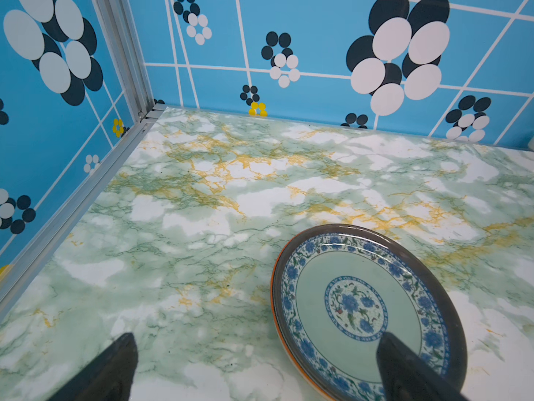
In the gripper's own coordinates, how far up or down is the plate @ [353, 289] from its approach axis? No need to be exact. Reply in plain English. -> Move 0.08 m down.
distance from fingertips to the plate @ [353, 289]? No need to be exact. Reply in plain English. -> Close to 0.16 m.
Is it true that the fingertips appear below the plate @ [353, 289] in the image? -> Yes.
